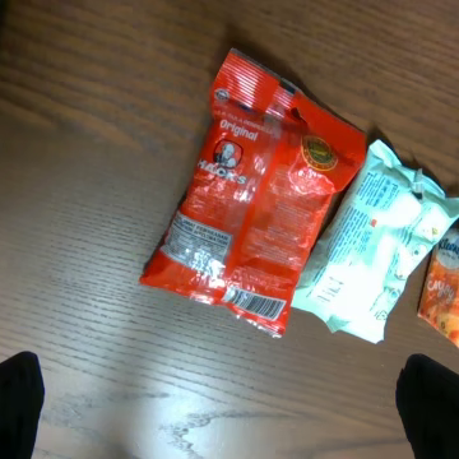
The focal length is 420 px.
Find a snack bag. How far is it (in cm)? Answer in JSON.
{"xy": [283, 152], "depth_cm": 25.8}
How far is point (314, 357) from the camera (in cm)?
33.1
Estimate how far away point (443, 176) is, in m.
0.30
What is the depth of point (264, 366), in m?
0.33
